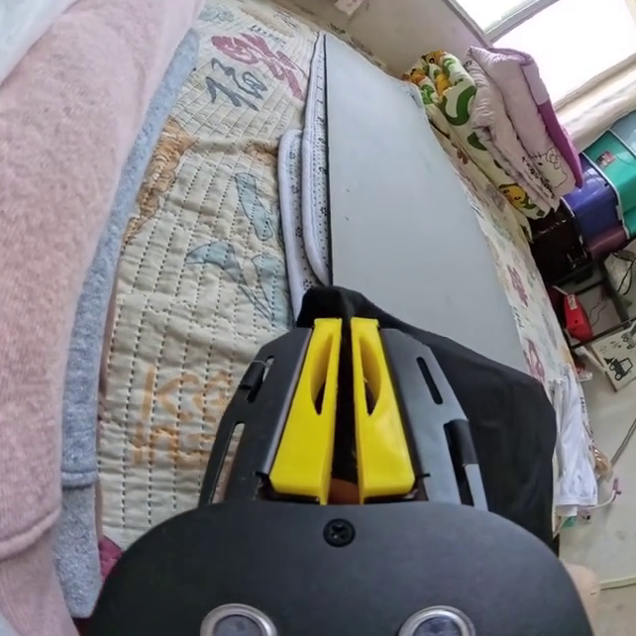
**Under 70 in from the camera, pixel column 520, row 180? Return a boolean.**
true

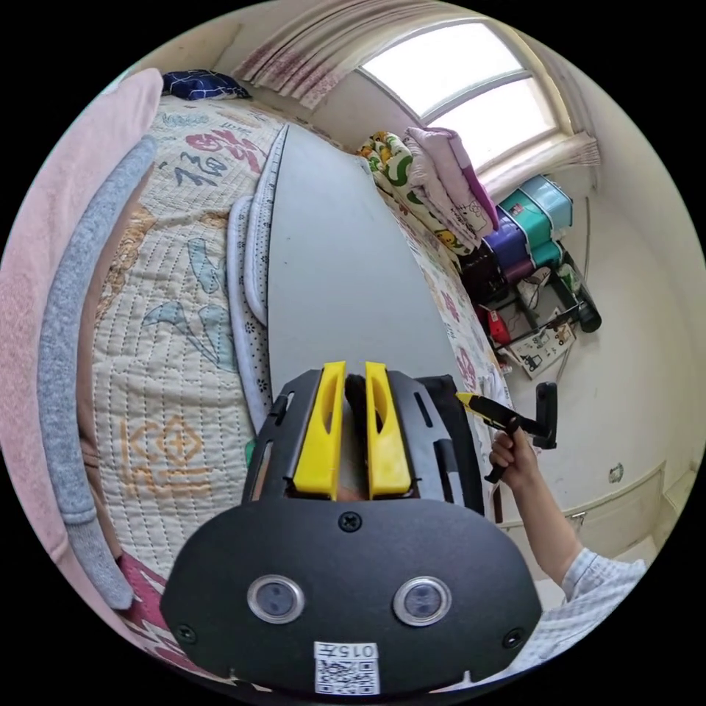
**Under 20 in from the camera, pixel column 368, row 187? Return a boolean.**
false

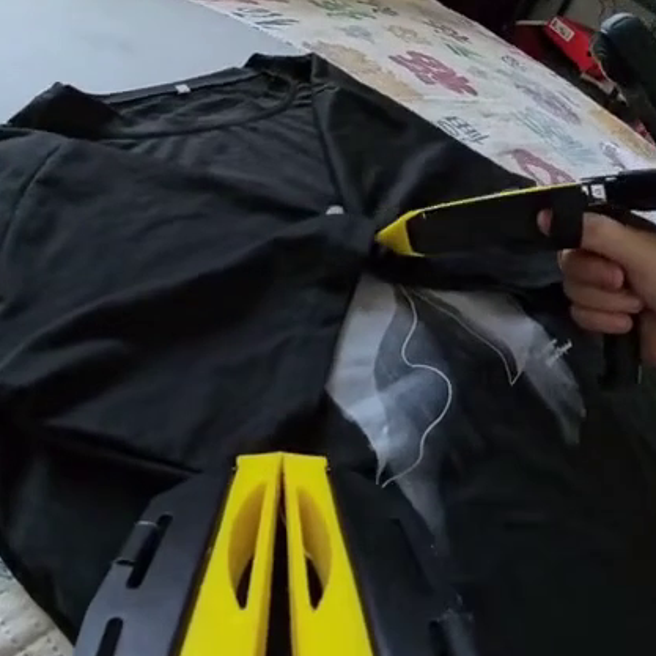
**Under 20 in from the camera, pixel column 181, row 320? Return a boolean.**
true

